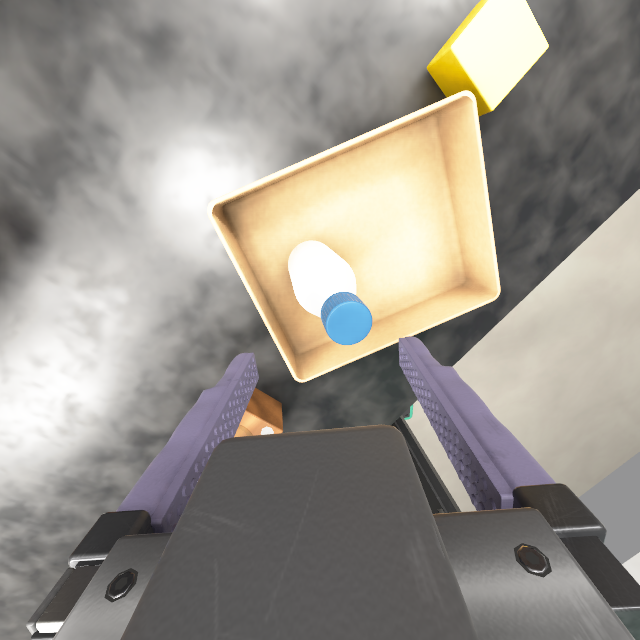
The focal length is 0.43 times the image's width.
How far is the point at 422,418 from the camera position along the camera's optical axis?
1.547 metres

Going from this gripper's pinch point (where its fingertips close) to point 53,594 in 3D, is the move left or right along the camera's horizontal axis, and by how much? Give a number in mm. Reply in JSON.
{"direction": "left", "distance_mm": 56}

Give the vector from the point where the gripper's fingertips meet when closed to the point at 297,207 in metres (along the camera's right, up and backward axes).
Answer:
(-0.025, 0.129, -0.112)

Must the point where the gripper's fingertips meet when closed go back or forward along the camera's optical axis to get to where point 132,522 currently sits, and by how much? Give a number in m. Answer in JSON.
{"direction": "back", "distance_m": 0.098}

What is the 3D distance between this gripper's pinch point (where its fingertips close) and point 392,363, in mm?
224

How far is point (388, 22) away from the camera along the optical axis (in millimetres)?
241

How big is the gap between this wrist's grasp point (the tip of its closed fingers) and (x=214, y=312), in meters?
0.186

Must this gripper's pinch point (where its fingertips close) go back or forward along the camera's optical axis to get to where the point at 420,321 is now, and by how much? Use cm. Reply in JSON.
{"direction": "forward", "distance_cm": 13.3}

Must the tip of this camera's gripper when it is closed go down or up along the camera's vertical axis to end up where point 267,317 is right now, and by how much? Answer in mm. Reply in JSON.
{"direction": "up", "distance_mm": 24}

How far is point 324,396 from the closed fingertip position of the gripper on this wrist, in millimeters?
220

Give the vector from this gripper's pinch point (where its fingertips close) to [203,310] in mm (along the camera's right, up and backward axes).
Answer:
(-126, 32, -140)

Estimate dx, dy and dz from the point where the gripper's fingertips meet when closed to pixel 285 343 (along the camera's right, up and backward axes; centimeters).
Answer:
(-3.9, -0.2, -13.4)

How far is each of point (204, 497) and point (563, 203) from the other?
0.433m

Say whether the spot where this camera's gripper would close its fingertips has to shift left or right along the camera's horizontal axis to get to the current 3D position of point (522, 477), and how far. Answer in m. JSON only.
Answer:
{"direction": "right", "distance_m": 0.045}

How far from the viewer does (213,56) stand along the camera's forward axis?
0.232 meters

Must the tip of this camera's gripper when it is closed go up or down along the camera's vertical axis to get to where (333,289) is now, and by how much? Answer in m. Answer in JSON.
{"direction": "up", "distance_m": 0.040}

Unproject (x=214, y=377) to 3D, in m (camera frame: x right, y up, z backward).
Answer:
(-0.122, -0.067, -0.339)

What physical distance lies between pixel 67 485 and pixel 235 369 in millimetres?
391

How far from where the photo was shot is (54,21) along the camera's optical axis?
211 millimetres

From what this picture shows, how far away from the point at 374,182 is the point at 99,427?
1.331ft
